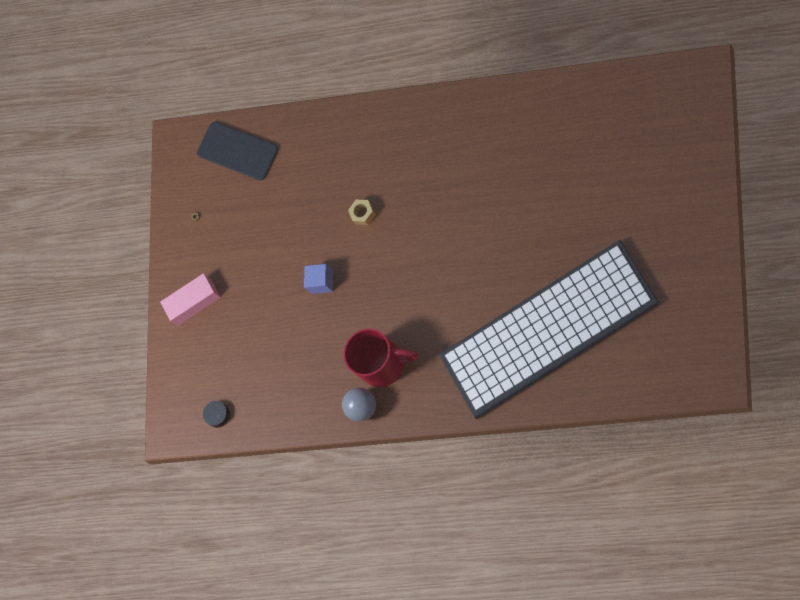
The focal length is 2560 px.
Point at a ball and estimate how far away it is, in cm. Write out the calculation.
Location: (359, 404)
Edges: (342, 404), (375, 404)
Apparent size = 375 − 342 = 33 px
Real size ≈ 5.5 cm
Distance = focal length × real size ÷ apparent size = 2560 × 5.5 ÷ 33 = 426.7 cm
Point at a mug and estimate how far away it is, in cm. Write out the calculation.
Location: (375, 357)
Edges: (346, 342), (400, 372)
Apparent size = √((400 − 346)² + (372 − 342)²) = 62 px
Real size ≈ 10.4 cm
Distance = focal length × real size ÷ apparent size = 2560 × 10.4 ÷ 62 = 429.4 cm
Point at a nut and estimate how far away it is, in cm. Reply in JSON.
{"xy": [366, 217], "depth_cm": 437.6}
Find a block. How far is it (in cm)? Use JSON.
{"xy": [318, 278], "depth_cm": 435.3}
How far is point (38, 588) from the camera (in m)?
5.44
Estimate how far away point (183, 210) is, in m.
4.52
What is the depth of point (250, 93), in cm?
561.5
